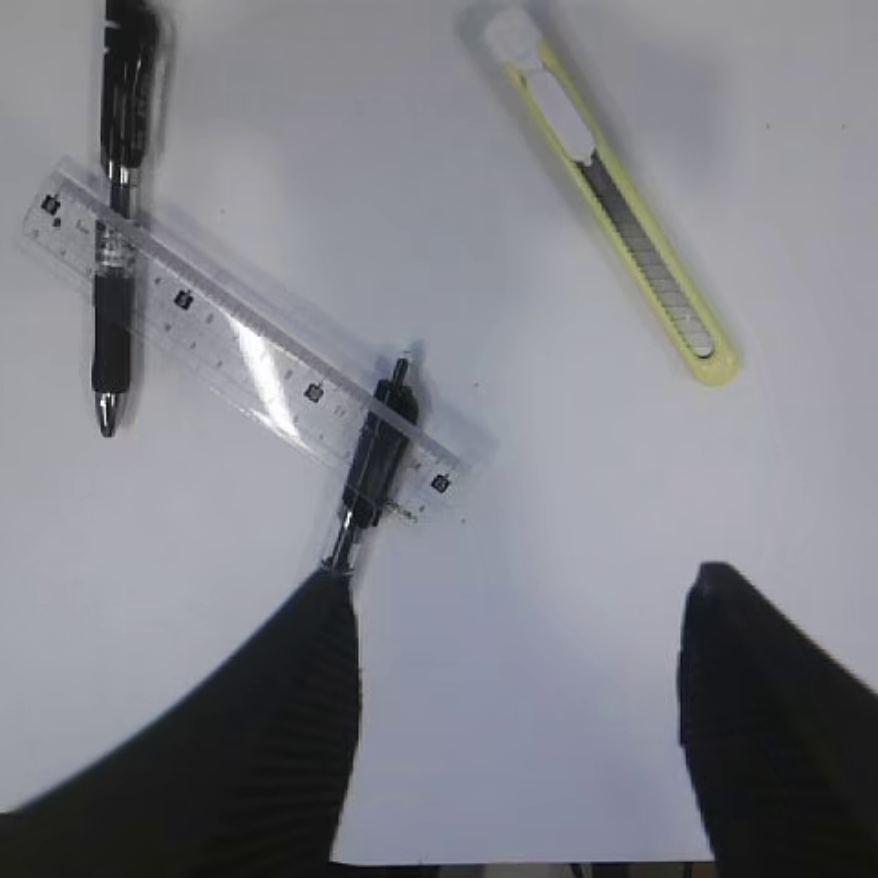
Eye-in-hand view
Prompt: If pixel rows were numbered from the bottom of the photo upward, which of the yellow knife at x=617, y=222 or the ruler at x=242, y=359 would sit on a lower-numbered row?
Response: the ruler

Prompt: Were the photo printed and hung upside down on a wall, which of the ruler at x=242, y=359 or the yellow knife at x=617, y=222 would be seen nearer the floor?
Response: the yellow knife

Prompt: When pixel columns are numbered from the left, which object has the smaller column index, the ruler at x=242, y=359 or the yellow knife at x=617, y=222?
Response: the ruler

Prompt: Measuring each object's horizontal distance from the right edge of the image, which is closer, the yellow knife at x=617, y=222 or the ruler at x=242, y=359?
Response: the yellow knife

